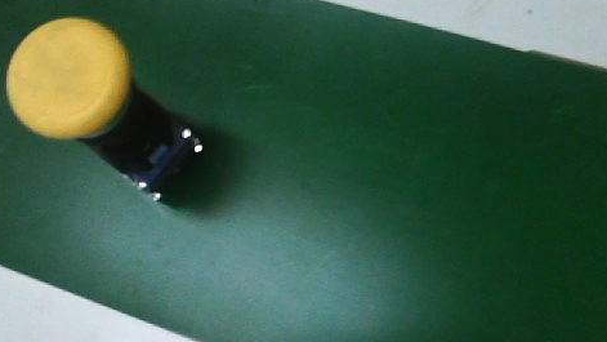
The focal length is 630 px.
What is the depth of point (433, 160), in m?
0.236
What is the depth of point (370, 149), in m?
0.240
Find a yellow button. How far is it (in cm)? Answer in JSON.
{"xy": [67, 74], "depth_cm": 16.6}
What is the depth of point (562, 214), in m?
0.226
